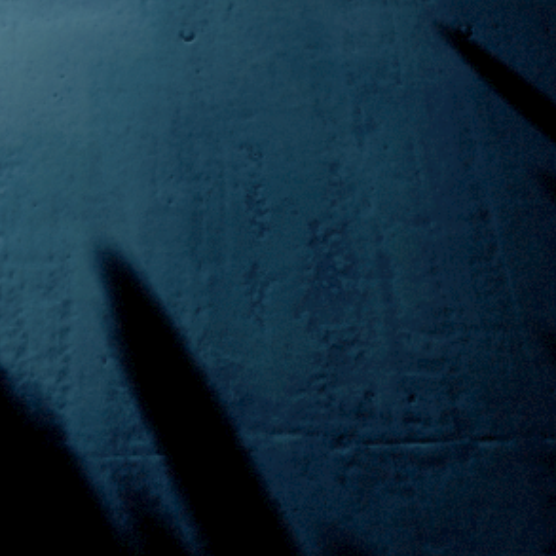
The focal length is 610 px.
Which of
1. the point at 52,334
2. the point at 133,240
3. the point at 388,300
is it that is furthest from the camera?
the point at 388,300

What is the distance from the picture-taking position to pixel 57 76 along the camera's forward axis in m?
1.63

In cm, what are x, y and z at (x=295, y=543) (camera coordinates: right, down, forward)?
(2, 59, 151)

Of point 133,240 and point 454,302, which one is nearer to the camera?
point 133,240

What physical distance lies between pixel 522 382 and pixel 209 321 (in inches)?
31.4

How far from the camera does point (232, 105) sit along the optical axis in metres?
1.74

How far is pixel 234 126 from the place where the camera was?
1.72 m

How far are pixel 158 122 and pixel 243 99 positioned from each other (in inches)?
10.4

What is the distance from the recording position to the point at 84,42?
1675mm

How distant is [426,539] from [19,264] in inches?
45.9

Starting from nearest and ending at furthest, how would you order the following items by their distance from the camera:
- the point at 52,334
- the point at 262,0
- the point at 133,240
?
the point at 52,334
the point at 133,240
the point at 262,0

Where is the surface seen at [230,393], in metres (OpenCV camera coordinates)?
(-0.13, 0.28, 1.55)

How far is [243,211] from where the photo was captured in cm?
167

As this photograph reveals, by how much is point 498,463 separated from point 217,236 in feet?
2.83

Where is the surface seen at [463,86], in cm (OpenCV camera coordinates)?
(54, -59, 192)

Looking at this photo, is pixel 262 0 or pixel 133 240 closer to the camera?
pixel 133 240

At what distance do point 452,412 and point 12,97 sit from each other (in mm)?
1433

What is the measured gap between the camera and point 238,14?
1.81 meters

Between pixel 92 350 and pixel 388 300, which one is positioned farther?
pixel 388 300

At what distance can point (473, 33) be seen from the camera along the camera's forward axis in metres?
1.98

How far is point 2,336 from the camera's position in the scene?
1445 millimetres

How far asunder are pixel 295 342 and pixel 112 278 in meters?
0.49

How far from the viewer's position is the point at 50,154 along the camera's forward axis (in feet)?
5.17
